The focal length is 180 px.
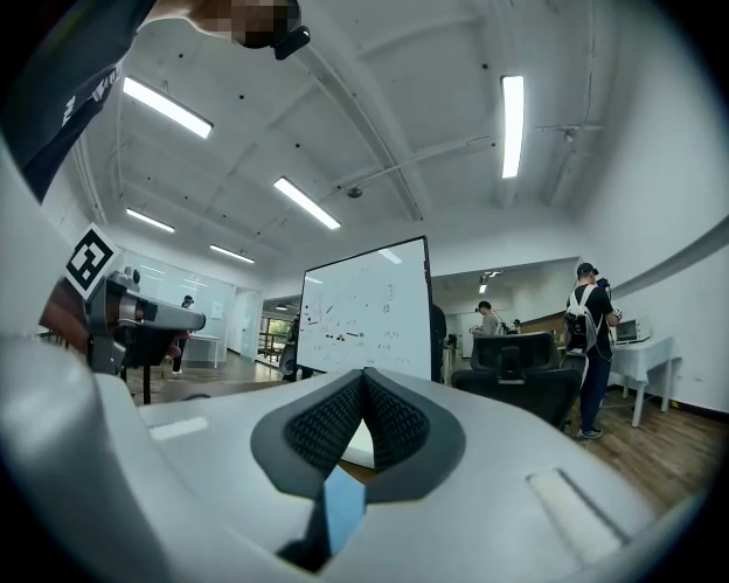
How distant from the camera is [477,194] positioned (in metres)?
2.591

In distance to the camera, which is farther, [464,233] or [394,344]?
[464,233]

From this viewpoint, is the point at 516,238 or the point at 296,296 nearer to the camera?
the point at 516,238

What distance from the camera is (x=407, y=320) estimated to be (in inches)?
38.49

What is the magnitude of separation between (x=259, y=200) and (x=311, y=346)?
11.370 feet

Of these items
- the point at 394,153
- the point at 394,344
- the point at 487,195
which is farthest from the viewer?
the point at 487,195

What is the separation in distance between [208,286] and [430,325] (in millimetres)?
5873

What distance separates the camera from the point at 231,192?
286.3cm

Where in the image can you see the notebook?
(342,513)

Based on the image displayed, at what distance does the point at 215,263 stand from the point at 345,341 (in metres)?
5.518

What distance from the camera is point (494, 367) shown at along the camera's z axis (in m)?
0.546

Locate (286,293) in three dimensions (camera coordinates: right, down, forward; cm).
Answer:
(-232.0, 7.8, 502.6)

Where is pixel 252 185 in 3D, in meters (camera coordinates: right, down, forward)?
(-2.156, -2.035, 2.744)

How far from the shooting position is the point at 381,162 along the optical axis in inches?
85.75

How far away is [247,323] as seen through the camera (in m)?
5.627

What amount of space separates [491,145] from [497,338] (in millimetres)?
2699

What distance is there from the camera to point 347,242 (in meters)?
4.159

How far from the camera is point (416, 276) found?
1003 millimetres
